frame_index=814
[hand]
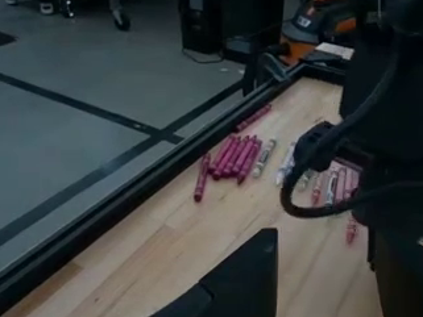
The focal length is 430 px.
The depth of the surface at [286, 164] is 0.50 m.
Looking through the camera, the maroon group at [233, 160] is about 0.50 m away.
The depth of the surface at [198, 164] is 0.51 m.
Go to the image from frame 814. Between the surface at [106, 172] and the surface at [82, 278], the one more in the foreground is the surface at [82, 278].
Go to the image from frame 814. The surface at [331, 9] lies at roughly 2.11 m from the camera.
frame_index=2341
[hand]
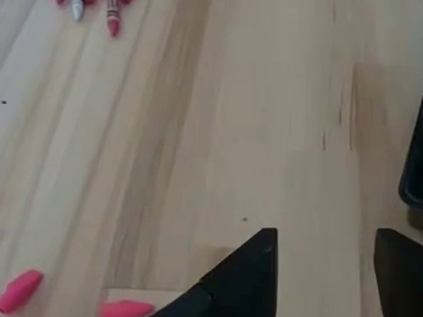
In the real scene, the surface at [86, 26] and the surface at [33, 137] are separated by 0.10 m, point to point.
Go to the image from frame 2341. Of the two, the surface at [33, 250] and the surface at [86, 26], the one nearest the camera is the surface at [33, 250].
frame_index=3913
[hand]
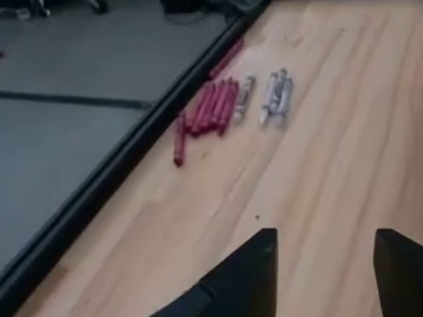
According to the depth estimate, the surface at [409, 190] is 0.30 m from the camera.
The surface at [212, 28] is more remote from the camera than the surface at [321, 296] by 2.48 m.
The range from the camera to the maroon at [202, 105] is 0.47 m.
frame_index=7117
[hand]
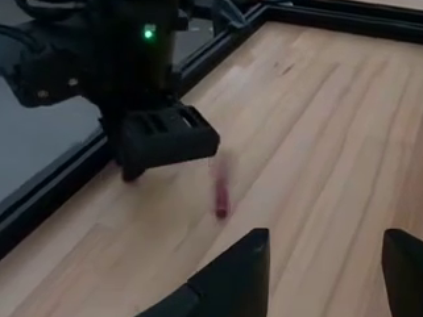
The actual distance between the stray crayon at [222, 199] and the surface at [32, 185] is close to 0.15 m.
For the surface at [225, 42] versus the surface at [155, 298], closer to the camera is the surface at [155, 298].
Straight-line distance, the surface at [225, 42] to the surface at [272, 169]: 0.23 m.
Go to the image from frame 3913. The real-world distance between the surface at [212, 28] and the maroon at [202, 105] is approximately 2.40 m.
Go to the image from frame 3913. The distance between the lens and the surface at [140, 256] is 0.34 m.
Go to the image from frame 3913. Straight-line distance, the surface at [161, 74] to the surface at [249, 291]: 2.45 m.
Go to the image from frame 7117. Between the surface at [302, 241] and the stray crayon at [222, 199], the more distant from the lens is the stray crayon at [222, 199].
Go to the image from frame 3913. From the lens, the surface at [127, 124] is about 2.15 m away.
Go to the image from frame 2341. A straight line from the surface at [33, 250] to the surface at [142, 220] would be 0.06 m long.
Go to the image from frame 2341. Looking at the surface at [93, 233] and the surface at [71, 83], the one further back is the surface at [71, 83].
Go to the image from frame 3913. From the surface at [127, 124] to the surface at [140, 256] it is 1.85 m.
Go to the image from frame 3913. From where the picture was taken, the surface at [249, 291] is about 0.07 m away.
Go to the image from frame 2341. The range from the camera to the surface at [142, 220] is 0.26 m.
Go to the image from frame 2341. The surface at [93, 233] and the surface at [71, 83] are 0.12 m apart.
